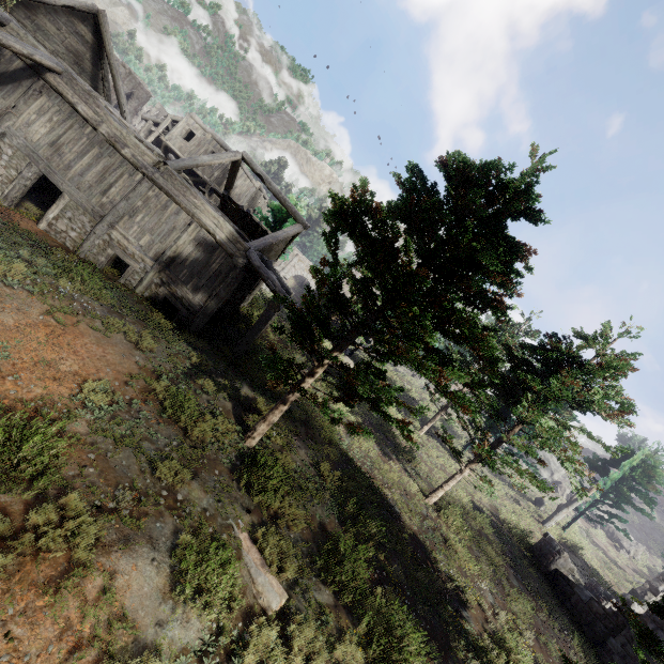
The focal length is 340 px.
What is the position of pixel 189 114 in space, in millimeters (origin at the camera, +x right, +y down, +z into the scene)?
(-11203, -17129, 26779)

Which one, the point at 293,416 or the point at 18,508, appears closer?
the point at 18,508

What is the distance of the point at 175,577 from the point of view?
5.52m

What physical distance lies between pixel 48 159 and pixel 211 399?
1103cm

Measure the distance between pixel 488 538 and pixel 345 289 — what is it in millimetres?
31236

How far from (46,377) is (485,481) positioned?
50.9 ft

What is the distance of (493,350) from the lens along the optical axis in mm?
7196

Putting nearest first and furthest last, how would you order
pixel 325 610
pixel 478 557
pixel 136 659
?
pixel 136 659, pixel 325 610, pixel 478 557

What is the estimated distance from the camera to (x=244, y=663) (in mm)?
5216

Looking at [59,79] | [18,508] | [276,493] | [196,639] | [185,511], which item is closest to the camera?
[18,508]

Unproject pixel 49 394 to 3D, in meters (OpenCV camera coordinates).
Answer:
(-5.58, 1.22, 6.78)

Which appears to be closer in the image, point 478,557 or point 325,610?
point 325,610

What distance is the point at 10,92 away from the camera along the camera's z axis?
40.2 feet

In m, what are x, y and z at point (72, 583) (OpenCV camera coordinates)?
(-3.29, 3.18, 4.36)

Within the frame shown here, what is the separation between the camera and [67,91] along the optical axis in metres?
12.3

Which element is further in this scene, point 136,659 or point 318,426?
point 318,426

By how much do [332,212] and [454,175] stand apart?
135 inches

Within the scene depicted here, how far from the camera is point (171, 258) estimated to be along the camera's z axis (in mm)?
13289

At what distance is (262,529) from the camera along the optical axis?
737cm

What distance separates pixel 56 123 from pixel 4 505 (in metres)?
14.0

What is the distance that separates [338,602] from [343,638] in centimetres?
82

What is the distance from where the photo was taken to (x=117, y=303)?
11372mm

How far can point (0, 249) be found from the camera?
29.5 ft
